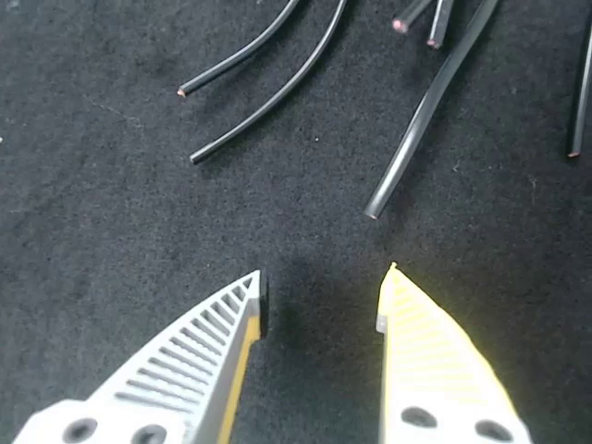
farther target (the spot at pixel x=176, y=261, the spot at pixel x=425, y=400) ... spot at pixel x=176, y=261
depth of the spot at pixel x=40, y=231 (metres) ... 0.144
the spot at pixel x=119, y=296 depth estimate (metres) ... 0.140
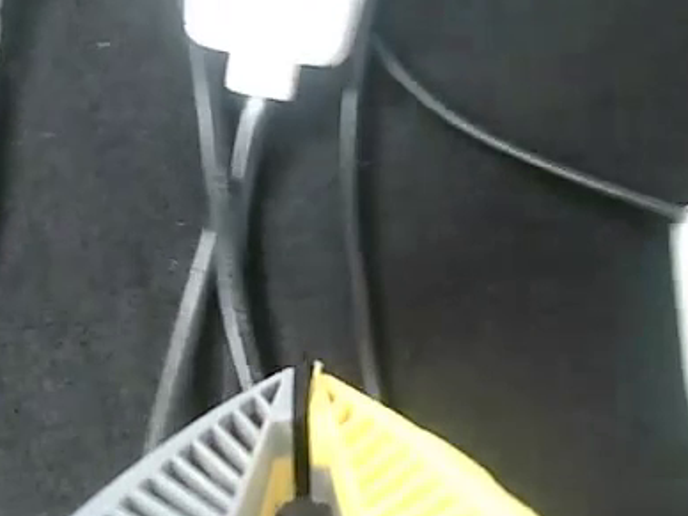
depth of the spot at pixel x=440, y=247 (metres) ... 0.165
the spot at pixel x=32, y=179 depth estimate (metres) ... 0.168
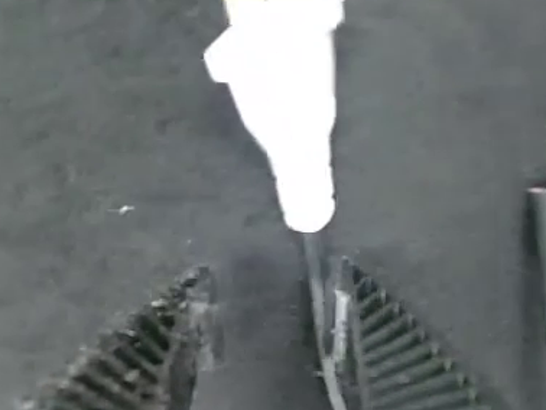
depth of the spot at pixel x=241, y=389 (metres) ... 0.143
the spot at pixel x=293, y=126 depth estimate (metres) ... 0.121
